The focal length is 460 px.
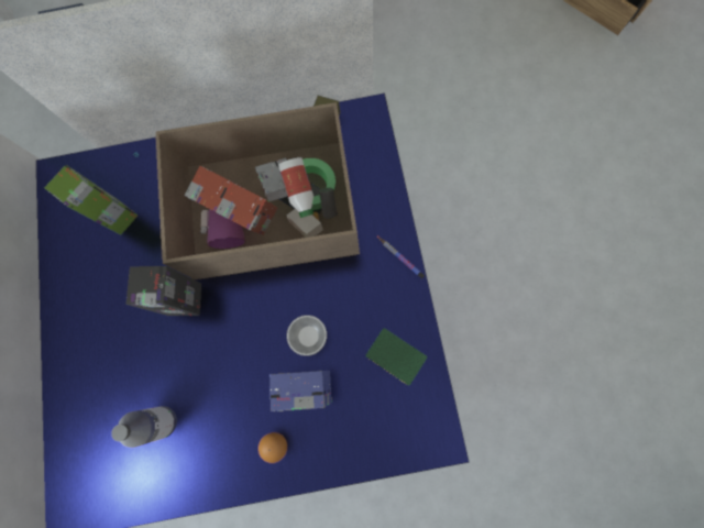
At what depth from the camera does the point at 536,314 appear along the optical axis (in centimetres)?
187.4

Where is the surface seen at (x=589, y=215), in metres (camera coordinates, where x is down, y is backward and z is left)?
(-0.208, -1.957, -1.006)

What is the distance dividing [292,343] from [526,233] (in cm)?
130.3

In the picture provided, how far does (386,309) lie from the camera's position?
106.6cm

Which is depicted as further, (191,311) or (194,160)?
(194,160)

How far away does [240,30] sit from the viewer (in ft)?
3.860

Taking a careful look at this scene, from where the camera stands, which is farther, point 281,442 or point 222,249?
point 222,249

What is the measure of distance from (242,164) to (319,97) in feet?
0.834

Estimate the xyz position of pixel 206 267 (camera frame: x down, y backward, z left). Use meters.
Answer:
(0.008, -1.017, 0.322)

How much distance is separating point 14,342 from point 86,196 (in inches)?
14.32

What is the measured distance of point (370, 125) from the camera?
1173 mm

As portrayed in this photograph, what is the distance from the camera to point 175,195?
104.6 centimetres

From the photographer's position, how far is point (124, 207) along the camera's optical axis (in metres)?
1.088

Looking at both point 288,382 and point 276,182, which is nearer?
point 288,382

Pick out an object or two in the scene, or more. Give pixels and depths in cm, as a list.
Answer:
- bottle [297,186]: 95.5 cm
- box [90,200]: 98.4 cm
- block [305,224]: 104.7 cm

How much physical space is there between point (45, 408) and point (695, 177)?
2.459 metres

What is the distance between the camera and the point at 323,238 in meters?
0.934

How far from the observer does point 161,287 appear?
905 mm
